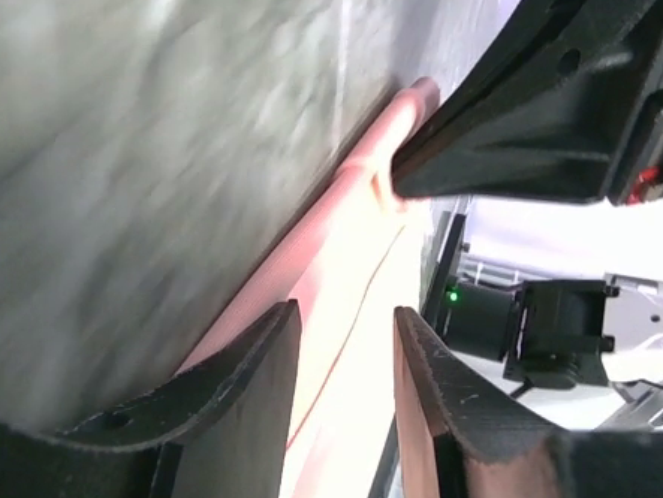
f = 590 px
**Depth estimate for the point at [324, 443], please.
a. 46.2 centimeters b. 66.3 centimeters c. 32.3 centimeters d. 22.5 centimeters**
d.

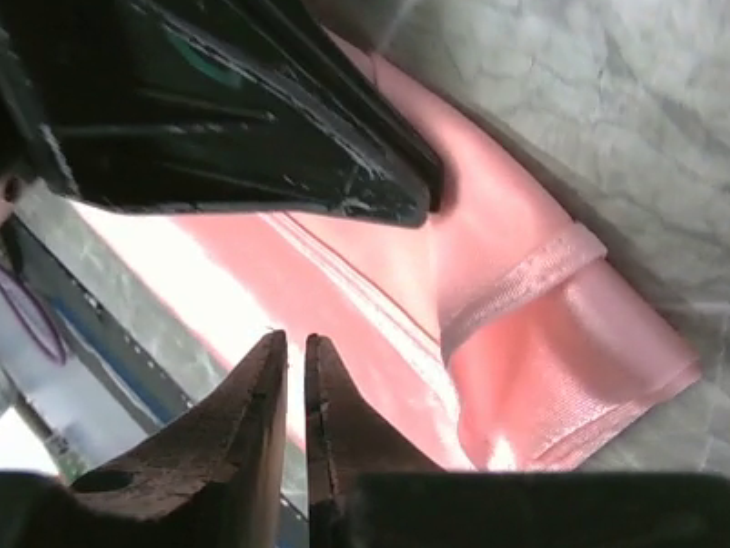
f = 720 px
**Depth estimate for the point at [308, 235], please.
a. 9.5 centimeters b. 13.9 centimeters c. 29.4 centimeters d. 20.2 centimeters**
d.

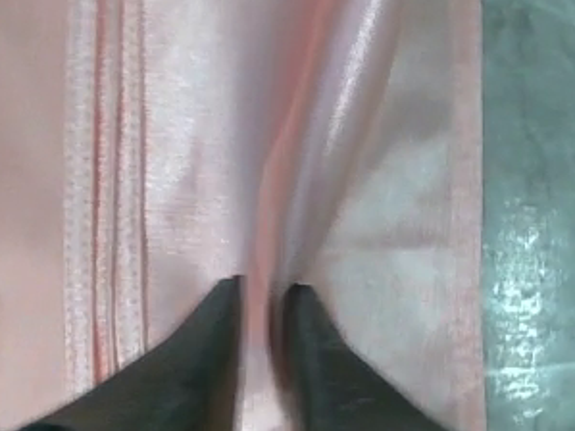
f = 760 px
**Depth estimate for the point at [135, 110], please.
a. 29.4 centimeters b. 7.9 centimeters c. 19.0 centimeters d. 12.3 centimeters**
c.

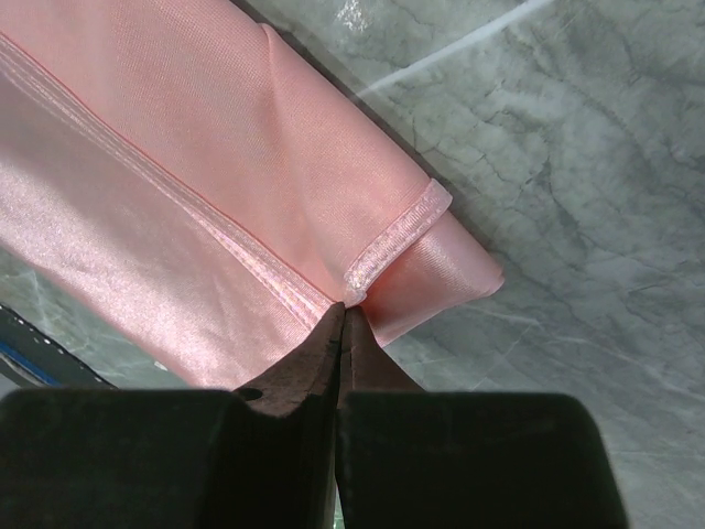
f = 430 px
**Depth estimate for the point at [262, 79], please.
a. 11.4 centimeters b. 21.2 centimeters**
a.

